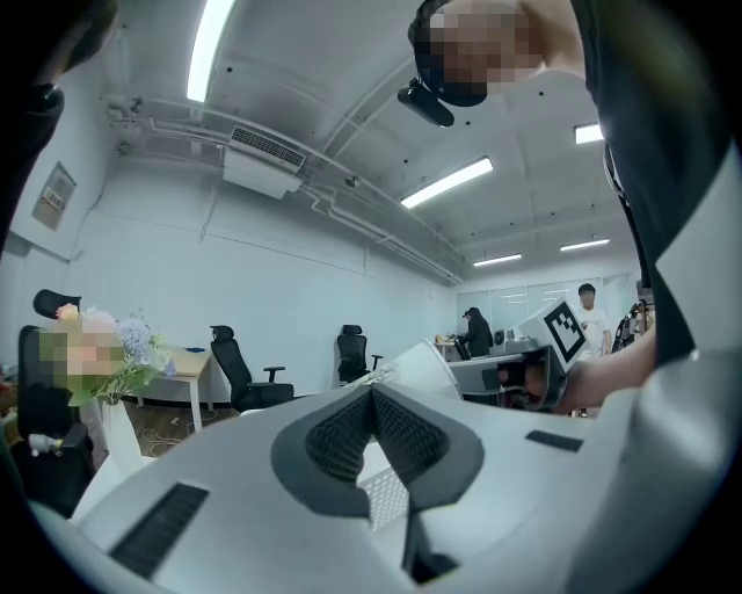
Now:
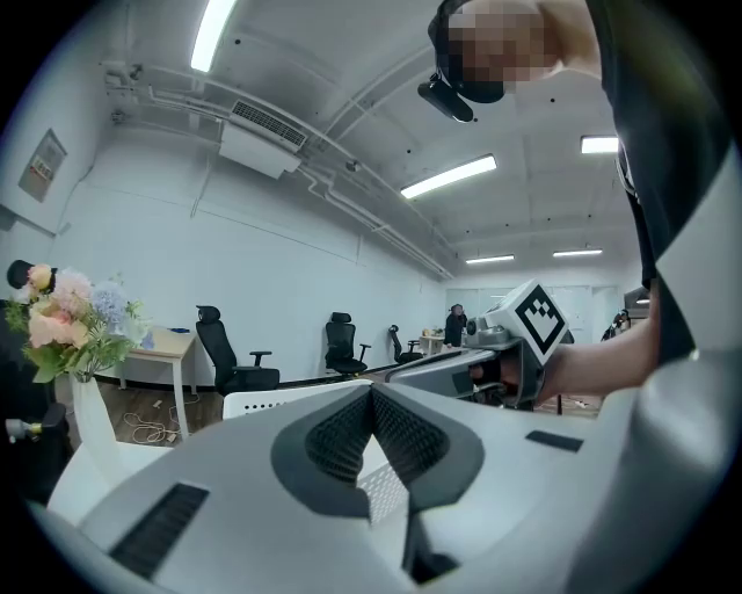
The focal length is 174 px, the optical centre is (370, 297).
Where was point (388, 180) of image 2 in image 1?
[388, 191]
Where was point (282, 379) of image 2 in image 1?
[296, 394]
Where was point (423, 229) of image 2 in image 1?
[428, 235]
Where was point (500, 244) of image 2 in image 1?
[506, 243]
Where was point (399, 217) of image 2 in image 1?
[402, 227]
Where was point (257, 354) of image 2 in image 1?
[271, 370]
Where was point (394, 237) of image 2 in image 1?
[399, 246]
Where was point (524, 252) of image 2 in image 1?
[531, 249]
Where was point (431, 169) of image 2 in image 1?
[430, 177]
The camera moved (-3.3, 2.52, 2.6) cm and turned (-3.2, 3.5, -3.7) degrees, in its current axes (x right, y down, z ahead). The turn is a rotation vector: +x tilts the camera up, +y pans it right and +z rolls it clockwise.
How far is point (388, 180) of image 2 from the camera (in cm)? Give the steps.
In image 1: (388, 191)
Lens distortion: too large to triangulate
Depth ≈ 288.6 cm
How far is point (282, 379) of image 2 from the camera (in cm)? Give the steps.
In image 1: (296, 394)
Lens distortion: too large to triangulate
Depth ≈ 224.3 cm
